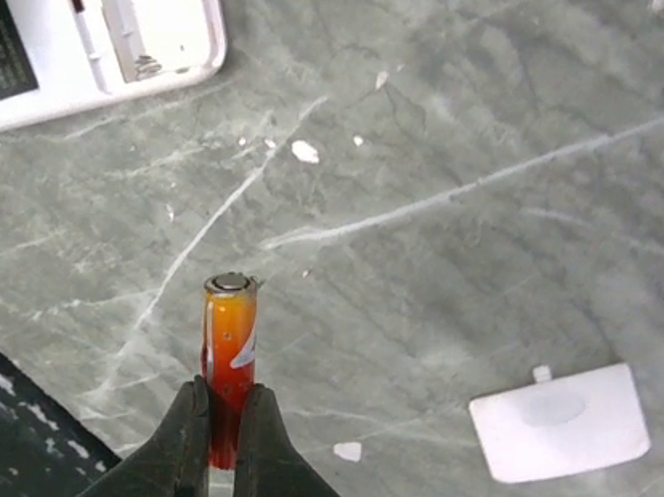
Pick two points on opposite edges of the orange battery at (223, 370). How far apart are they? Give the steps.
Physical size ~ 1.0 cm
Edges: (202, 370), (253, 371)
Size in pixels = sqrt((253 - 202)**2 + (371 - 370)**2) = 51 px
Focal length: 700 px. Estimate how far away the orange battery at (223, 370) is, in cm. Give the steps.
Distance from the camera = focal length * physical size / size in pixels = 700 * 1.0 / 51 = 13.7 cm
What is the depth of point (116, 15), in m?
0.178
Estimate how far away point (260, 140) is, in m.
0.200
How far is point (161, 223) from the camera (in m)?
0.219
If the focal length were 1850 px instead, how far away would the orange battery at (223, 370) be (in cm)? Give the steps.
Distance from the camera = focal length * physical size / size in pixels = 1850 * 1.0 / 51 = 36.3 cm
